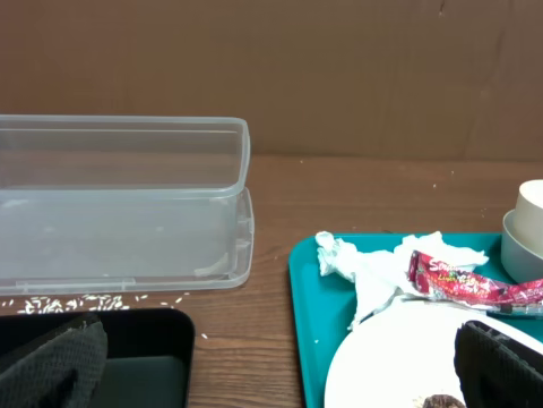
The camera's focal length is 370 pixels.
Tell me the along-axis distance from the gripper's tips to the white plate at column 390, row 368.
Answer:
116 millimetres
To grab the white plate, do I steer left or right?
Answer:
right
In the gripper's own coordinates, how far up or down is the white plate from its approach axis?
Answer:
down 151 millimetres
